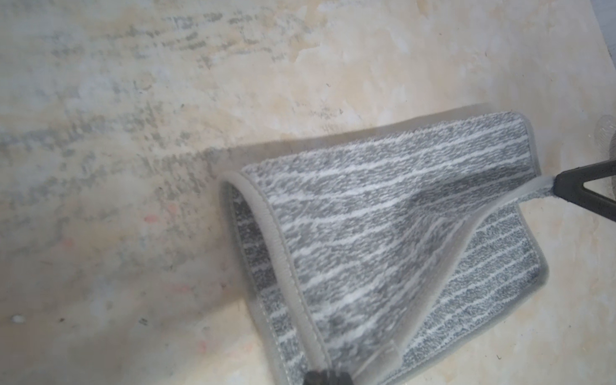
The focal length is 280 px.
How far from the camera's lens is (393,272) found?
15.9 centimetres

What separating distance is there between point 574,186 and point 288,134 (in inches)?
7.83

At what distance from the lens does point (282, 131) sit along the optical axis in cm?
18.0

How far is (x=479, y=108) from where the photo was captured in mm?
265

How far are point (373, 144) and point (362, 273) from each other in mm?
76

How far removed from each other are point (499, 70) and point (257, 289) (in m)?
0.309

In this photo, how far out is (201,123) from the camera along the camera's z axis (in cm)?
16.2

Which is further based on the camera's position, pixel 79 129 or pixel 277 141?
pixel 277 141

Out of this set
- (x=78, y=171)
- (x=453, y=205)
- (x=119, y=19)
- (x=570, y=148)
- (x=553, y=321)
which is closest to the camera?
(x=78, y=171)

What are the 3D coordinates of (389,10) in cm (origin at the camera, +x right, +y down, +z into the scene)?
(6.8, -14.0, 24.1)

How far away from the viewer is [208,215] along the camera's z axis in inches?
6.01

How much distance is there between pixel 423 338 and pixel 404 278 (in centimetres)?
5.9

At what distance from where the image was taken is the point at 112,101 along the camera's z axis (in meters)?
0.147

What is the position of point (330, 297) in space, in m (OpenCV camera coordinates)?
(0.011, 0.051, 0.142)

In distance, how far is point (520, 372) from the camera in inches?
8.69

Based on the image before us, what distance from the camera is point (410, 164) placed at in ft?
0.617

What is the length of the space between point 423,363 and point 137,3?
268 millimetres

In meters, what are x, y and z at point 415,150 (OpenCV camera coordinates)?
(0.073, -0.026, 0.192)

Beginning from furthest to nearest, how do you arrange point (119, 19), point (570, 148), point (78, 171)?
point (570, 148), point (119, 19), point (78, 171)

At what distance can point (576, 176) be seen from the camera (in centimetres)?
19.1

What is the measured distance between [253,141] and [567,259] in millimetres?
326

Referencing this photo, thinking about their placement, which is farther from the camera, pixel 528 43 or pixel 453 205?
pixel 528 43

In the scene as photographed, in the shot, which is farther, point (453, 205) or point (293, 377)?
point (453, 205)
